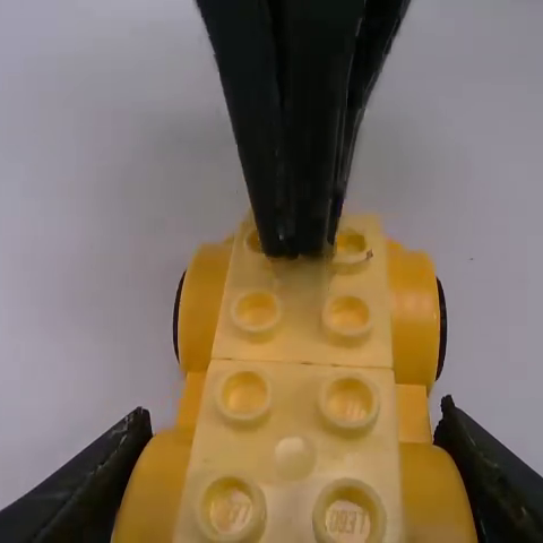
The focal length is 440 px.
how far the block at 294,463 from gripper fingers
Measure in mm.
Roughly 30mm
